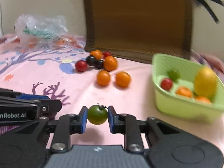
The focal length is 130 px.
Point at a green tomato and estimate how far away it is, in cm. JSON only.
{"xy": [97, 114], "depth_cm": 13.3}
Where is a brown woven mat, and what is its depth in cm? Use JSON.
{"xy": [136, 12], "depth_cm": 36.7}
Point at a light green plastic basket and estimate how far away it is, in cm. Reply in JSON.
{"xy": [187, 108], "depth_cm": 16.2}
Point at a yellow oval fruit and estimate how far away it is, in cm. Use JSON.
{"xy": [206, 81], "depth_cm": 19.2}
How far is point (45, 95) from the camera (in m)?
0.235
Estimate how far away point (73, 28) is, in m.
0.499
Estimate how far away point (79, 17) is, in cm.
46.6
